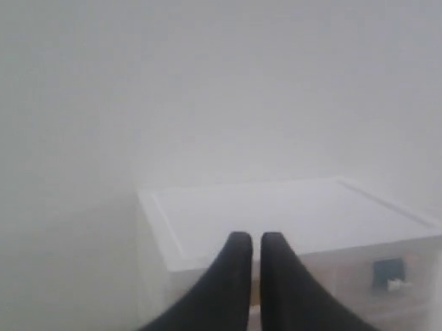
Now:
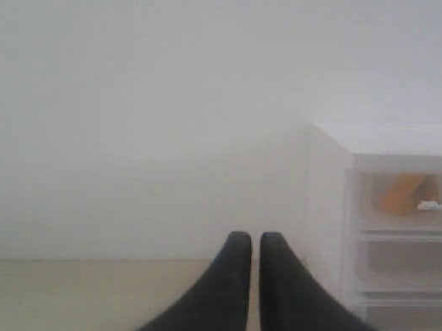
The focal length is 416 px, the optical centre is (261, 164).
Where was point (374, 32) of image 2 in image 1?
[200, 95]
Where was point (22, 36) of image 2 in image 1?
out of view
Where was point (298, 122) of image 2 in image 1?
[123, 194]
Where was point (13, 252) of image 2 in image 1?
out of view
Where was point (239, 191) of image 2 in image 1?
[56, 279]
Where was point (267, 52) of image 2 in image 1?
[77, 118]
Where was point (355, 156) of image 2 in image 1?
[176, 274]
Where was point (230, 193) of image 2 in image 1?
[44, 284]
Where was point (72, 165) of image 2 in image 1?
out of view
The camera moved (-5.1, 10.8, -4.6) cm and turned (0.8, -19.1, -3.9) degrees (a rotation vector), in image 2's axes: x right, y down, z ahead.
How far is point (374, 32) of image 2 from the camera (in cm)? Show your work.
In image 1: (200, 95)
Lens distortion: small
Without the rotation = (200, 95) rotated by (-0.8, 19.1, 3.9) degrees = (345, 101)
Disparity in y = 101 - 32 = 69 px
Pixels from centre = 101 - 164 = -63 px
Depth = (focal length * move down - pixels from centre * move ahead) / disparity = (416 * 10.8 - (-63) * (-4.6)) / 69 = (4492.8 - 289.8) / 69 = 4203 / 69 = 60.9 cm
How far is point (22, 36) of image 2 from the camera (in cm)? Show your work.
In image 1: out of view, so can't triangulate
Estimated depth: about 62.0 cm
